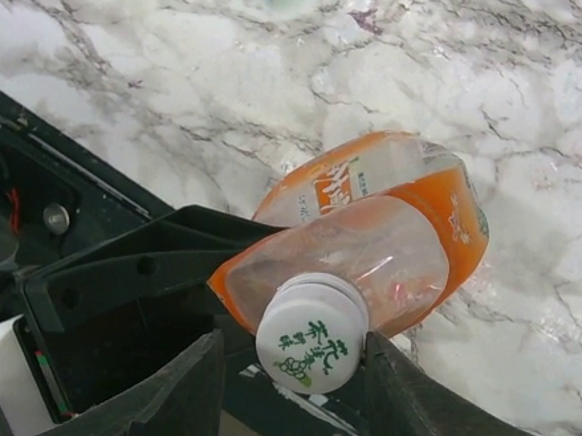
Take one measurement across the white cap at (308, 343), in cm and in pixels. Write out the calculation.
Physical size ≈ 3.5 cm
Edge pixels: (287, 386), (341, 278)
Size in the image = √((341 - 287)² + (386 - 278)²) = 121 px
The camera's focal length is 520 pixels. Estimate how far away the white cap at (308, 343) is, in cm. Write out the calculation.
Depth = focal length × physical size / size in the image = 520 × 3.5 / 121 = 15.0 cm
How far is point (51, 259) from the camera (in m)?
0.52
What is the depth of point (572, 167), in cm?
35.2
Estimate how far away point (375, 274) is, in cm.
17.9
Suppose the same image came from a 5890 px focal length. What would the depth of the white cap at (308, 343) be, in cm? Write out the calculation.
Depth = focal length × physical size / size in the image = 5890 × 3.5 / 121 = 170.4 cm
